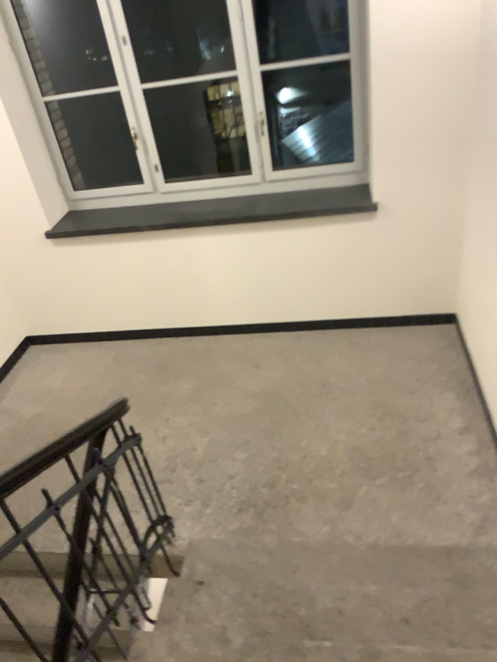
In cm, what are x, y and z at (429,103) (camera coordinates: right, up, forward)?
(106, 129, 319)

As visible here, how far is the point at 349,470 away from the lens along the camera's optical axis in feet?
9.79

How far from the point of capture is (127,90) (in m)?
3.62

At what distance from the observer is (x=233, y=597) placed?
217 cm

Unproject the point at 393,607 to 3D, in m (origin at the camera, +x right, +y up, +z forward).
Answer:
(0.55, -1.06, 2.04)

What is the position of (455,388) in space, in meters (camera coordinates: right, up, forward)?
(1.29, -0.40, 3.38)

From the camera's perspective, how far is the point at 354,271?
3898mm

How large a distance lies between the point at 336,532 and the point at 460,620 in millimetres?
745

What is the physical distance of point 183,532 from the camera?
8.93 ft

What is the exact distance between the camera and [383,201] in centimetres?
356

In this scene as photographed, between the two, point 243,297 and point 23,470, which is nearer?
point 23,470

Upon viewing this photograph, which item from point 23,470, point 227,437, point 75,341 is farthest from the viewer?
point 75,341

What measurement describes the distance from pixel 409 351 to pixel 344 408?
696mm

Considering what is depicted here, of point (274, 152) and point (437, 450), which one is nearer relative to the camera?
point (437, 450)

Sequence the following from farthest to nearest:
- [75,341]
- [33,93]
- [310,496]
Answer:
[75,341] > [33,93] > [310,496]

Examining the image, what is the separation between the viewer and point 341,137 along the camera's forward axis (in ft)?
12.1

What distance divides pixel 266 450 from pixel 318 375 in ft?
2.36

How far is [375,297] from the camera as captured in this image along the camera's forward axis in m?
3.98

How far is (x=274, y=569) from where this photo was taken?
2363 millimetres

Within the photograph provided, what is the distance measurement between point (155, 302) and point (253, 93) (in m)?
1.70

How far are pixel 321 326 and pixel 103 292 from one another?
1714 millimetres

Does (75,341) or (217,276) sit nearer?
(217,276)

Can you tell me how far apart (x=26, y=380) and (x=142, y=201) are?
5.26 ft
